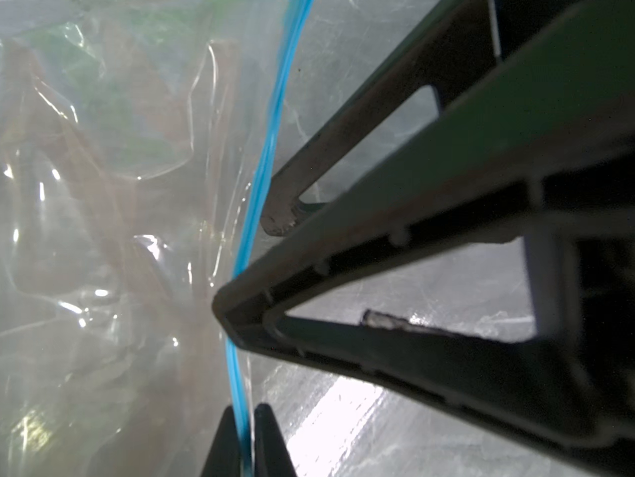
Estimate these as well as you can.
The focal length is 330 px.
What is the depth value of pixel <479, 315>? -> roughly 17.9 centimeters
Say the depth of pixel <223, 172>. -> roughly 15.0 centimeters
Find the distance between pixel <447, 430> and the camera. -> roughly 16.2 centimeters
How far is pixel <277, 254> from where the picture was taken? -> roughly 6.7 centimeters
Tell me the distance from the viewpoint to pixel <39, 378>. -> roughly 11.1 centimeters
